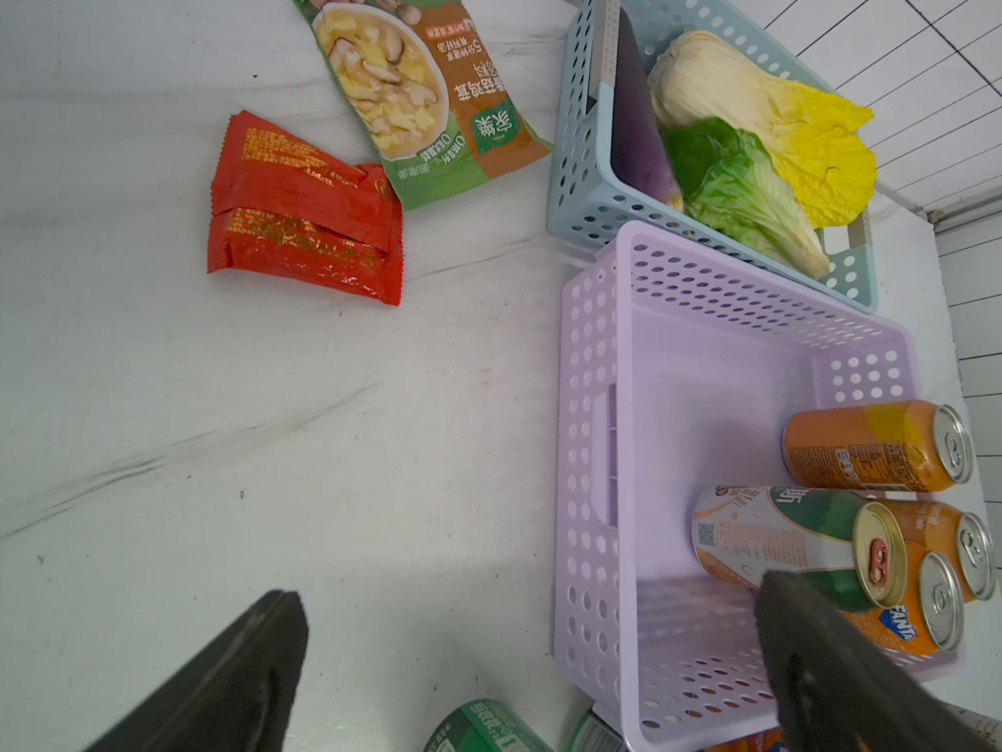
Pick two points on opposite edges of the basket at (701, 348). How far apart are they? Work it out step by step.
Real size ≈ 27.1 cm
Edge pixels: (593, 697), (769, 273)
Apparent size = √((769 - 593)² + (697 - 273)²) = 459 px
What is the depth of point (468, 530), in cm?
27.2
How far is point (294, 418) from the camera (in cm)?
24.0
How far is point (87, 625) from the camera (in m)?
0.19
